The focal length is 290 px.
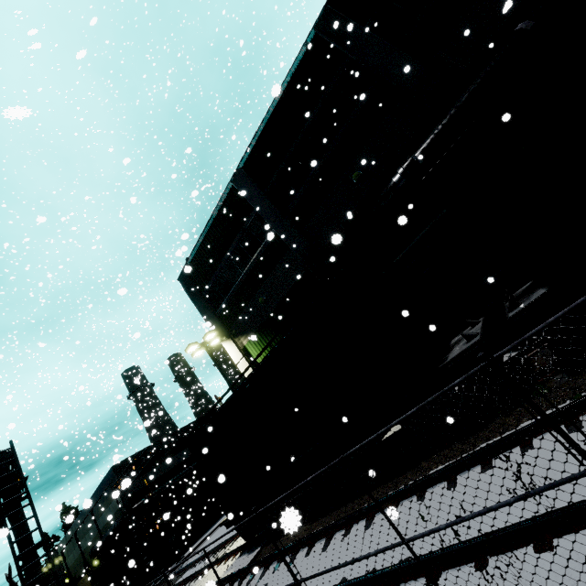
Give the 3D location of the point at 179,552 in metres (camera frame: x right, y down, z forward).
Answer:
(-10.08, 23.15, 26.12)

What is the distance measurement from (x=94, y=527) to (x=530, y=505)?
47.9 meters

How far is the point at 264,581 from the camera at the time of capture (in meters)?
8.15

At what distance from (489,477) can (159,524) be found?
118 ft

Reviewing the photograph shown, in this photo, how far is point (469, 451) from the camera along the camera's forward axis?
6.37 m

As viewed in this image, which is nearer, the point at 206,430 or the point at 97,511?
the point at 206,430

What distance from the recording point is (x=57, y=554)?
164ft

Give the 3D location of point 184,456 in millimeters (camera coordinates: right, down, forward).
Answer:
(-13007, 19593, 35125)

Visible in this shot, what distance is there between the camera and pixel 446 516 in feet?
16.0

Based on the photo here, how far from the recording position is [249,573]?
9562mm

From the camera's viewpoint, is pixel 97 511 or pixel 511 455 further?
pixel 97 511

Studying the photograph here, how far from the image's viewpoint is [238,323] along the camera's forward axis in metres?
18.0

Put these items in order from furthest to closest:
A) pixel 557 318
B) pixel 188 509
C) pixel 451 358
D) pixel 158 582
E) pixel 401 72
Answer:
pixel 188 509, pixel 158 582, pixel 401 72, pixel 451 358, pixel 557 318

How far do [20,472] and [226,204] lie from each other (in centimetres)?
1533

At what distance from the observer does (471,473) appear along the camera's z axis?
5.36 m

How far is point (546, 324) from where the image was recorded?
2.35m

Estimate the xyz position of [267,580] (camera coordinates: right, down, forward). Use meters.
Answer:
(-0.69, 7.91, 8.08)

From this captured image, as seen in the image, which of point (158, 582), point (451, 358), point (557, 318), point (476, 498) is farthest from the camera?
point (158, 582)

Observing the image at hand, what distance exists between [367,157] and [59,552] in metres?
66.0

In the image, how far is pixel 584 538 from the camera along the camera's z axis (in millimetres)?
2943

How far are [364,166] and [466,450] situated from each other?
11.0 m

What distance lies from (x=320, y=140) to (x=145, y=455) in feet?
119

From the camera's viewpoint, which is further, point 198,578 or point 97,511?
point 97,511
